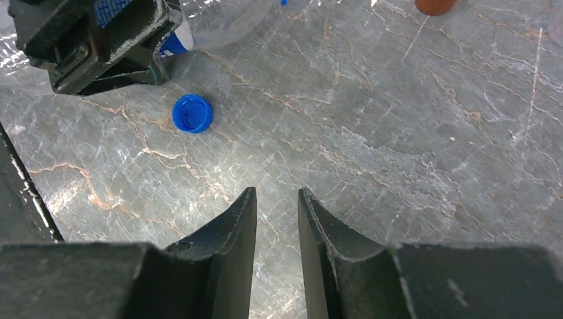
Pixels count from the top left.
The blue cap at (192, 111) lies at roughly 237 mm from the camera.
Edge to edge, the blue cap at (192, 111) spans 33 mm.
